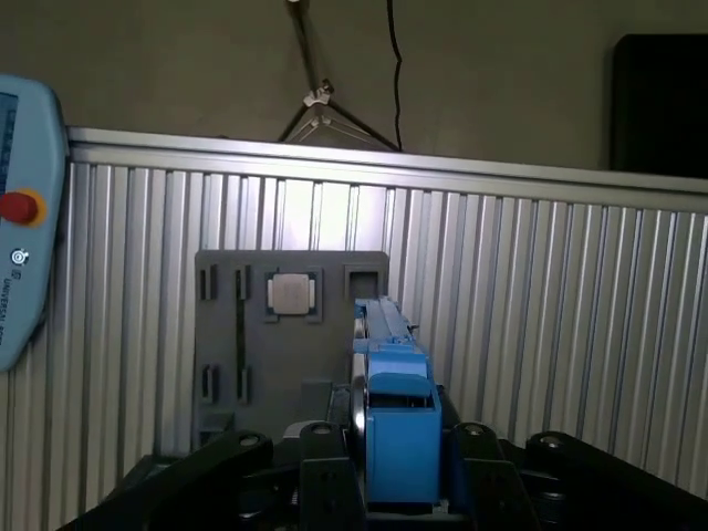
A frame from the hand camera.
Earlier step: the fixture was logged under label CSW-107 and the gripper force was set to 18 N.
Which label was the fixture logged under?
Label CSW-107
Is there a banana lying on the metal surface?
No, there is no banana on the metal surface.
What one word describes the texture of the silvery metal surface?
Ridged
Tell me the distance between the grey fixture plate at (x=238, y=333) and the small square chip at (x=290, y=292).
73 millimeters
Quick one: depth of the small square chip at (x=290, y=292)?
452 millimeters
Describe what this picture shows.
A black gripper holds a blue part over a ridged metal surface, near a grey plate with a small square piece in it and a pale blue handheld controller with a red button.
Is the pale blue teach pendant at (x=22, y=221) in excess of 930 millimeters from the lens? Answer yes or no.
No
